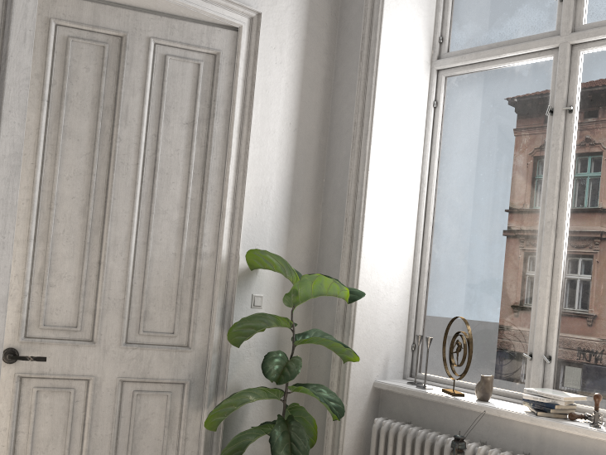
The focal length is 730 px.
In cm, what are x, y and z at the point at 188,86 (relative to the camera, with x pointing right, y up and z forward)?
(-61, 75, 398)

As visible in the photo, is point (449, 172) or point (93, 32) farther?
point (449, 172)

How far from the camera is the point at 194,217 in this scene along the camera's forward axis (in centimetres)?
396

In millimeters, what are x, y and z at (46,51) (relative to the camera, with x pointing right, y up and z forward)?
(-1277, 873, 3744)

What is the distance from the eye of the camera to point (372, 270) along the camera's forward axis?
13.9 feet

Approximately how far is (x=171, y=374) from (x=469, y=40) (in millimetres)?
2587

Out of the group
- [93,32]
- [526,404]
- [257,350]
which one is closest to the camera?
[526,404]

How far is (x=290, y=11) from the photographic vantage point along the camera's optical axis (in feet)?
14.0

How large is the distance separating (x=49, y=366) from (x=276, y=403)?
50.9 inches

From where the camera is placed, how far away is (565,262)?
3.76 metres

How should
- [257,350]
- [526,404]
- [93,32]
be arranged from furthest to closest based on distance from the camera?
1. [257,350]
2. [93,32]
3. [526,404]

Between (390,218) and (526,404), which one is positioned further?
(390,218)

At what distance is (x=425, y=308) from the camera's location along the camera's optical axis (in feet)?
14.5

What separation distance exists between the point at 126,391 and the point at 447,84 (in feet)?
8.48

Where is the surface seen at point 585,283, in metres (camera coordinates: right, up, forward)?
(1.43, -0.28, 3.67)

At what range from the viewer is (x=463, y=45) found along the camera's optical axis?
4442mm

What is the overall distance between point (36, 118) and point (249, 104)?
1098 mm

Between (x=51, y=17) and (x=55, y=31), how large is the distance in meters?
0.07

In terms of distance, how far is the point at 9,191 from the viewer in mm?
3262

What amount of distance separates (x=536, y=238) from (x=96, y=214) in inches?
91.2

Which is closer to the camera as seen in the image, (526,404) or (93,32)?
(526,404)

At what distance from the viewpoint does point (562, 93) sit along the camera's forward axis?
385 cm

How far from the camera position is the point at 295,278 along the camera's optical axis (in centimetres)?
387
